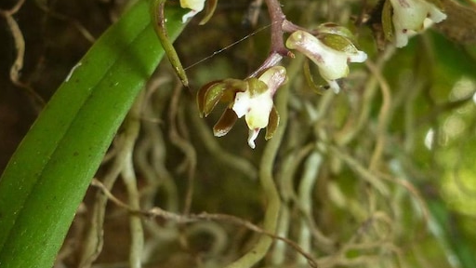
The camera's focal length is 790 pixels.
From where the picture was taken, the flower lip at (x=327, y=54) is about 122 mm away.
The flower lip at (x=327, y=54) is approximately 7 mm in width.
The z-distance from the camera to the thin white thread at (x=228, y=46) is 146 mm.
The estimated length of the thin white thread at (x=228, y=46) is 17 mm.
Physically, the flower lip at (x=327, y=54) is about 12 mm in length.
